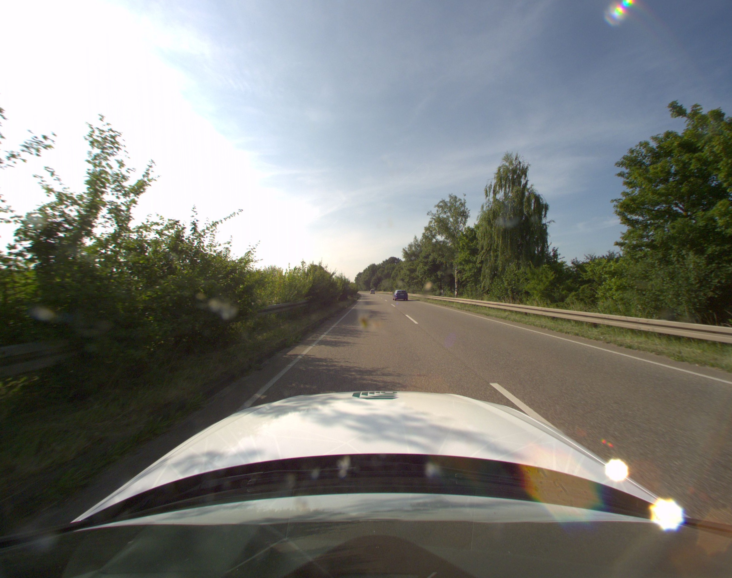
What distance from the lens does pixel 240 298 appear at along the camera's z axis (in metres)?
6.09

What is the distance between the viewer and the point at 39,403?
114 inches

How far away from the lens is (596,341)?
761 cm

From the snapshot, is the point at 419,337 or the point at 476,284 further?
the point at 476,284

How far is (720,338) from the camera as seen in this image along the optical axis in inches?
211

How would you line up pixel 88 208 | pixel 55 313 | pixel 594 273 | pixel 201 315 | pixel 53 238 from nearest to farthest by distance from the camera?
pixel 55 313
pixel 53 238
pixel 88 208
pixel 201 315
pixel 594 273

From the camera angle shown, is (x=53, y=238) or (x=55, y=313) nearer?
(x=55, y=313)

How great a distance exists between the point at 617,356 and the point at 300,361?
6.85 m

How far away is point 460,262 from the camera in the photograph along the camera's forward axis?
2774 cm

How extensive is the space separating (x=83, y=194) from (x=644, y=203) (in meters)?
14.6

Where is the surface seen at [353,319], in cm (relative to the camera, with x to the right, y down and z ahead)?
(-93, 165, 1410)

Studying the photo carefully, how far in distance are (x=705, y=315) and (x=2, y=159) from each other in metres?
16.5

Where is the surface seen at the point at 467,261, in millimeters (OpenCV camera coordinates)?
(9061, -2385, 25750)

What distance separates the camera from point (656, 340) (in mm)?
6609

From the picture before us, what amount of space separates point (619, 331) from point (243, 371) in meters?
9.68

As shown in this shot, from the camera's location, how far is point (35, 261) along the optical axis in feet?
10.0

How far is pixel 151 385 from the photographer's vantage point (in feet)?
12.3

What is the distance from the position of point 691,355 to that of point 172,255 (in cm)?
995

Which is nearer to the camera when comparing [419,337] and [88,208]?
[88,208]

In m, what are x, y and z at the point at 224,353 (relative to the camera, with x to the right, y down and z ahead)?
(-3.00, 1.33, 5.62)

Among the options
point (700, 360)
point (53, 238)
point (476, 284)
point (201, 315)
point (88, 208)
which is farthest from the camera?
point (476, 284)

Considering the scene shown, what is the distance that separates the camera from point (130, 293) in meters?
3.38

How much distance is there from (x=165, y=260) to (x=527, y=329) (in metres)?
10.8
